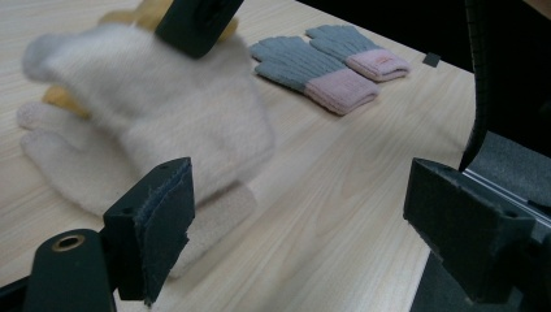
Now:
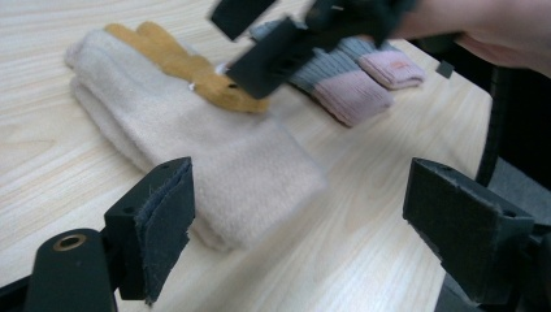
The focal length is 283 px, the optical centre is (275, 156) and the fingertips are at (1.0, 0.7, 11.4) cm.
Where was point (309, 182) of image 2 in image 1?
[307, 161]
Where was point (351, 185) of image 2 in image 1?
[345, 161]
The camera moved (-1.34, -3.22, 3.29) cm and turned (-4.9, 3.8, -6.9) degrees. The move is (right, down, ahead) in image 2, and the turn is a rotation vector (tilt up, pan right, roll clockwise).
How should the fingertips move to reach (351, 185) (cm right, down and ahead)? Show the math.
In image 1: (345, 161)
Lens distortion: small
Without the rotation = (345, 161) rotated by (4.9, -3.8, 6.9) degrees = (326, 144)
Shift in y = 144 − 185 = -41 px
Pixels from centre = 144 − 156 = -12 px
Depth = (focal length × move down − pixels from centre × move ahead) / shift = (283 × (-3.22) − (-12) × 3.29) / (-41) = (-911.26 − (-39.48)) / (-41) = -871.78 / (-41) = 21.3 cm
Right of the camera = (x − centre x) × depth / focal length = (351 − 275) × 21.3 / 283 = 5.7 cm
Down from the camera = (y − centre y) × depth / focal length = (185 − 156) × 21.3 / 283 = 2.2 cm
From the fingertips = (right, down, depth) − fingertips = (5.7, 2.2, 21.3) − (1.0, 0.7, 11.4) = (4.7, 1.5, 9.9) cm
Between the fingers? no
